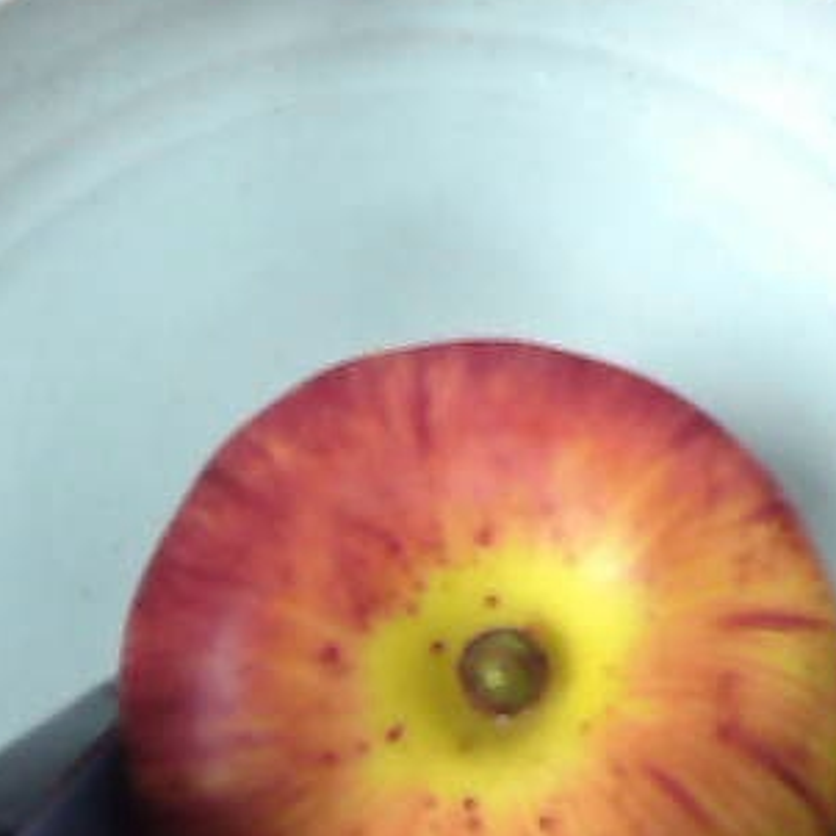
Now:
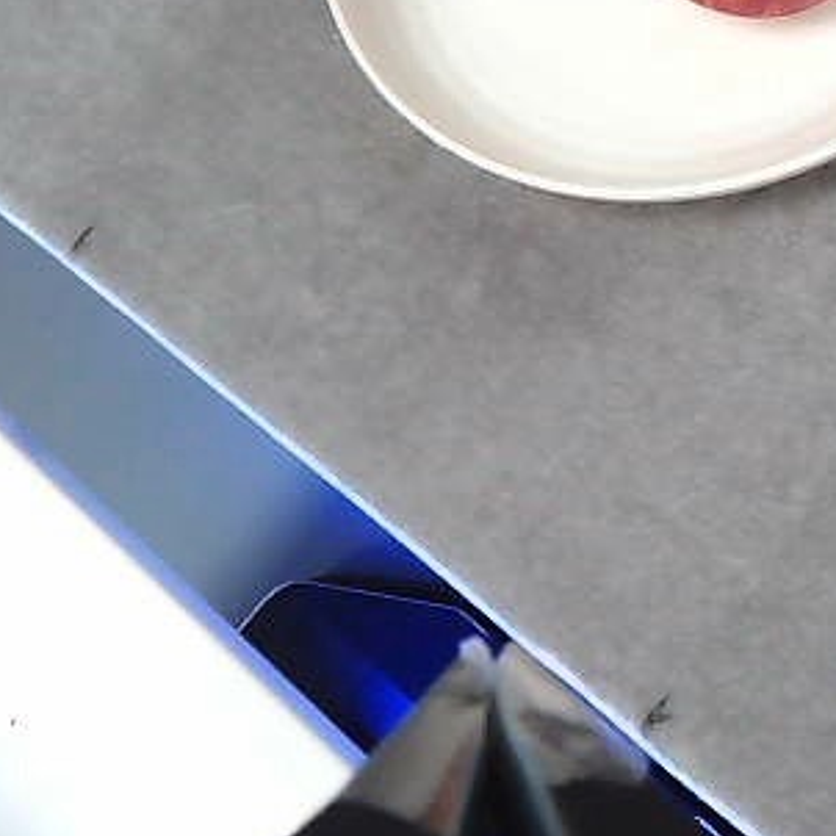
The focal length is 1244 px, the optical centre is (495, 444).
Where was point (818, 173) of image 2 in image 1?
out of view
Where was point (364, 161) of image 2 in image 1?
out of view
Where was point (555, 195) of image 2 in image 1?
out of view
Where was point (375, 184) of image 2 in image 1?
out of view
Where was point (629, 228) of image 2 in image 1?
out of view
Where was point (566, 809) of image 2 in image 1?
on the gripper
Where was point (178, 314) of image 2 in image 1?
out of view
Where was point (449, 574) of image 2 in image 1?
out of view
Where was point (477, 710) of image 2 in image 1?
on the gripper
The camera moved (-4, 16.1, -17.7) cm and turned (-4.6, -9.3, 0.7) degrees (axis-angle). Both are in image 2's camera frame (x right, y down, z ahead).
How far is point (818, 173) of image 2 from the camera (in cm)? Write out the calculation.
In image 1: out of view, so can't triangulate
Depth by eye: about 32.2 cm
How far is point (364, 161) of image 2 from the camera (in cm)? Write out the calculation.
In image 1: out of view, so can't triangulate
Depth by eye: about 35.9 cm
